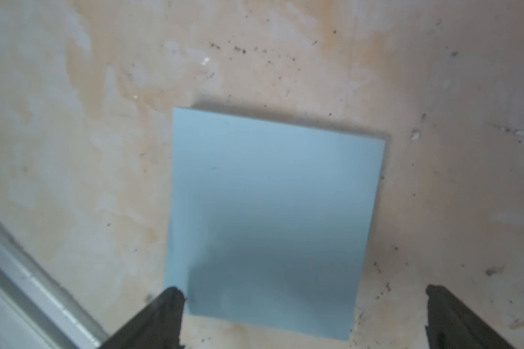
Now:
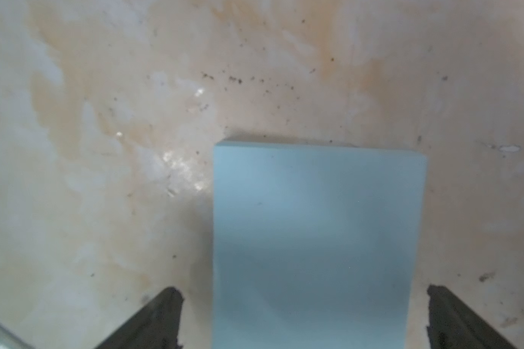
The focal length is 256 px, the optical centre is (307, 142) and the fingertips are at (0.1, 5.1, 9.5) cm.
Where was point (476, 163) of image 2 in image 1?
[487, 146]
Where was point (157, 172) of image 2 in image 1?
[166, 134]
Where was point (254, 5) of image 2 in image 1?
out of view
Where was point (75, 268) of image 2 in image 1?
[94, 216]
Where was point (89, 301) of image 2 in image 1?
[105, 248]
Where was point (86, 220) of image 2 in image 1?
[105, 174]
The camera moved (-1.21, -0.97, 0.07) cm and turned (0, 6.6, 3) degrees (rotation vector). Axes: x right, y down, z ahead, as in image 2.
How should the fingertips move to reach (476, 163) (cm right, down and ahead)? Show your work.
In image 1: (487, 146)
Lens distortion: small
Without the rotation = (487, 146) rotated by (0, -6.6, -3) degrees = (446, 138)
Disparity in x = 446 − 476 = -30 px
Pixels from centre = 446 − 307 = 139 px
Depth = (focal length × move right − pixels from centre × move ahead) ÷ disparity = (256 × (-1.21) − 139 × 0.07) ÷ (-30) = (-309.76 − 9.73) ÷ (-30) = -319.49 ÷ (-30) = 10.6 cm
Right of the camera = (x − centre x) × depth ÷ focal length = (476 − 307) × 10.6 ÷ 256 = 7.0 cm
Down from the camera = (y − centre y) × depth ÷ focal length = (163 − 142) × 10.6 ÷ 256 = 0.9 cm
From the fingertips = (right, down, depth) − fingertips = (7.0, 0.9, 10.6) − (0.1, 5.1, 9.5) = (6.9, -4.2, 1.1) cm
Would the fingertips close on that exact spot? no
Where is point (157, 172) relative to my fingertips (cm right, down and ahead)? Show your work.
In image 1: (166, 134)
Lens distortion: small
Without the rotation = (166, 134) rotated by (0, -6.6, -3) degrees = (125, 142)
Disparity in x = 125 − 157 = -32 px
Pixels from centre = 125 − 307 = -182 px
Depth = (focal length × move right − pixels from centre × move ahead) ÷ disparity = (256 × (-1.21) − (-182) × 0.07) ÷ (-32) = (-309.76 − (-12.74)) ÷ (-32) = -297.02 ÷ (-32) = 9.3 cm
Right of the camera = (x − centre x) × depth ÷ focal length = (157 − 307) × 9.3 ÷ 256 = -5.4 cm
Down from the camera = (y − centre y) × depth ÷ focal length = (172 − 142) × 9.3 ÷ 256 = 1.1 cm
From the fingertips = (right, down, depth) − fingertips = (-5.4, 1.1, 9.3) − (0.1, 5.1, 9.5) = (-5.5, -4.0, -0.2) cm
Would the fingertips close on that exact spot? no
